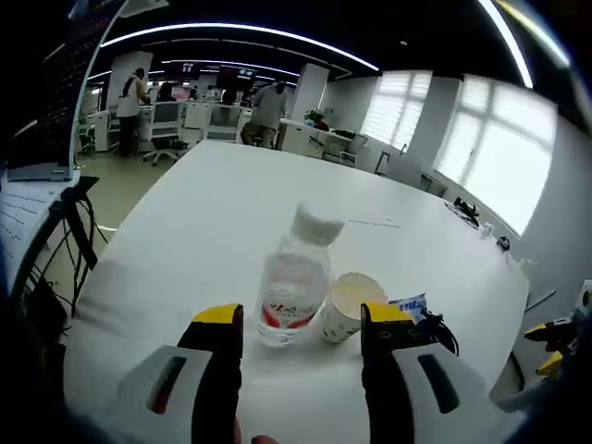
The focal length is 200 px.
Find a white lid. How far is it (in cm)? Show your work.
Pixel: (319, 231)
Endpoints: (294, 217), (336, 236)
Size in pixels = √((336 - 294)² + (236 - 217)²) = 46 px
Physical size ≈ 2.9 cm
Depth = focal length × physical size / size in pixels = 200 × 2.9 / 46 = 12.6 cm
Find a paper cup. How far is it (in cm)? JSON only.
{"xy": [354, 289], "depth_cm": 20.8}
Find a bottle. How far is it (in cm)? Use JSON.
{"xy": [297, 277], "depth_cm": 12.9}
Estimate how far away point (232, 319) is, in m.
0.087
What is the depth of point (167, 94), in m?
1.762
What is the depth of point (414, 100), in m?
2.818
